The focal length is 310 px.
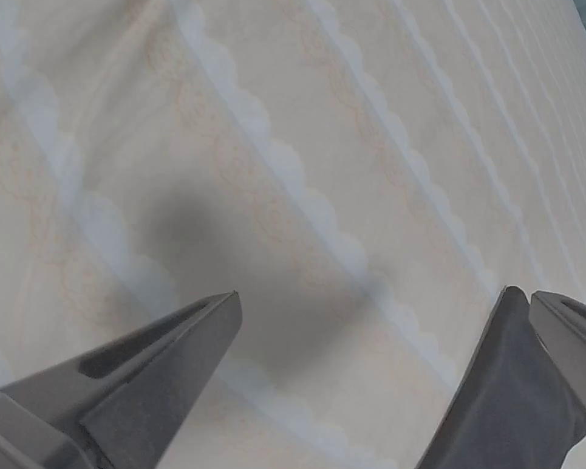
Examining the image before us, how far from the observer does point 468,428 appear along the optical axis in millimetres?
194

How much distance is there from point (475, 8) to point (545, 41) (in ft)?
0.853

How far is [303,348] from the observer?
0.153 metres

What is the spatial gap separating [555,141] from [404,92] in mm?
307

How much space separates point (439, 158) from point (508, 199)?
0.342 ft

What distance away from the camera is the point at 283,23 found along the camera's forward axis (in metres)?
0.145

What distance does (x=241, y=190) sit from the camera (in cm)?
14.0

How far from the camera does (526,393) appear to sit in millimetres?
230

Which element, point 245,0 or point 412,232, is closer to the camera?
point 245,0

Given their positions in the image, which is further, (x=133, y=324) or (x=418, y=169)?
(x=418, y=169)

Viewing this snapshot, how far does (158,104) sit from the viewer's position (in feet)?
0.402

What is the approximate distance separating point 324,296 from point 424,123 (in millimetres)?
132

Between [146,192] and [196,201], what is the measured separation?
0.020m

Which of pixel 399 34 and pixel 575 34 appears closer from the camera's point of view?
pixel 399 34

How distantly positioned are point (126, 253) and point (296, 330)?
0.079 meters

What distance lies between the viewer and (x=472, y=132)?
0.218 metres

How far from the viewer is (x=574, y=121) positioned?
0.377m

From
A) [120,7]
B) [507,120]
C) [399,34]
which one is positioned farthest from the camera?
[507,120]

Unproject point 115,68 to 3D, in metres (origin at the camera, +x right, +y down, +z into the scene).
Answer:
(-0.075, -0.060, 0.113)

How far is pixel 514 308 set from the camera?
22.0 centimetres

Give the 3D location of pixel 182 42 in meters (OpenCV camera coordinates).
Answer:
(-0.053, -0.080, 0.123)

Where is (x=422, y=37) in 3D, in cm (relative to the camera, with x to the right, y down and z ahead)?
(9.3, -14.7, 19.2)

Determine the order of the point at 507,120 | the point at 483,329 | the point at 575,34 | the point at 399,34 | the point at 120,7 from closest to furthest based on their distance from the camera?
the point at 120,7 < the point at 399,34 < the point at 483,329 < the point at 507,120 < the point at 575,34
